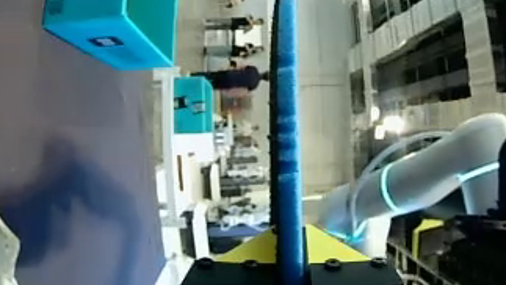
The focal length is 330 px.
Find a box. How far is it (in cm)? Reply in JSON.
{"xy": [193, 119], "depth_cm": 159.7}
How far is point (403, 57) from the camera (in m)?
6.967
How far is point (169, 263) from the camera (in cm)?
298.9
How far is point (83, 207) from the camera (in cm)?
48.6
